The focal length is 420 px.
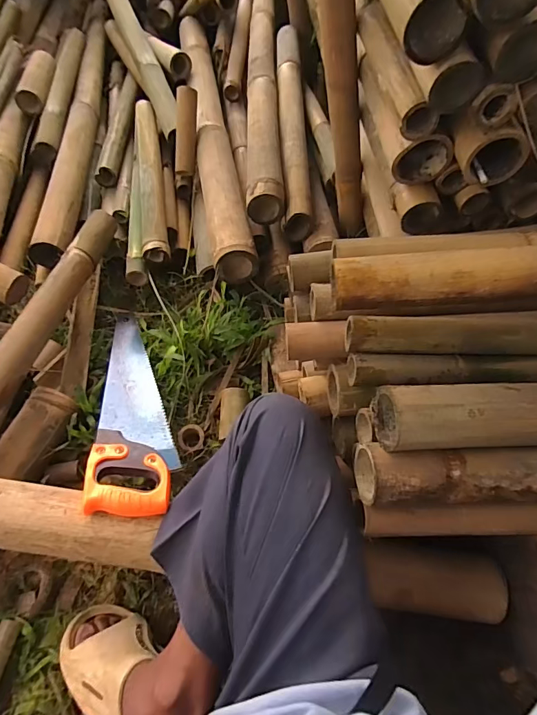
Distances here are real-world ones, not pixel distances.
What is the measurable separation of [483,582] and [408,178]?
589 millimetres

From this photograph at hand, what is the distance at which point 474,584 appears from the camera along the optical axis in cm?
58.8

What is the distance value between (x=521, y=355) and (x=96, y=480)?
1.900ft

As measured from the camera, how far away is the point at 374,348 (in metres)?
0.502

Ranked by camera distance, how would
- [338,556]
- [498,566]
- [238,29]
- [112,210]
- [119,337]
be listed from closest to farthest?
[338,556] < [498,566] < [119,337] < [112,210] < [238,29]

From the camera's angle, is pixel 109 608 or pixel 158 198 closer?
pixel 109 608

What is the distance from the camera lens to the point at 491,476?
1.495 feet

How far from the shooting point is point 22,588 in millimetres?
640

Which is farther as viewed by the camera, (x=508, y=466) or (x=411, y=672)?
(x=411, y=672)

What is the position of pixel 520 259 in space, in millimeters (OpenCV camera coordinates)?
(253, -99, 421)

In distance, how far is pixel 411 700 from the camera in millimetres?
383

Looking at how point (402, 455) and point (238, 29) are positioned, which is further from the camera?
point (238, 29)

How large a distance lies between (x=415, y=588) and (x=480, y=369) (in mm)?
312

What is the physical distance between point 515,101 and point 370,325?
0.944ft

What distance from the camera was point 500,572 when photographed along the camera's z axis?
0.600 m

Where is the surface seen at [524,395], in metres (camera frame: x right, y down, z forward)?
(0.275, 0.041, 0.450)

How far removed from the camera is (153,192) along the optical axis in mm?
937

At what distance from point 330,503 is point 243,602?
145mm

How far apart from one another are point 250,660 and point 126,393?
471 millimetres

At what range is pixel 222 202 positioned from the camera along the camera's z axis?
2.900 ft

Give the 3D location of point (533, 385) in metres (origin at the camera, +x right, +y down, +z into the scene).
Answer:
(0.292, 0.031, 0.462)

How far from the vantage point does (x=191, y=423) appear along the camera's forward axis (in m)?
0.785

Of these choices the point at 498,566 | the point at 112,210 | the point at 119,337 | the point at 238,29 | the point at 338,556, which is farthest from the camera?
the point at 238,29
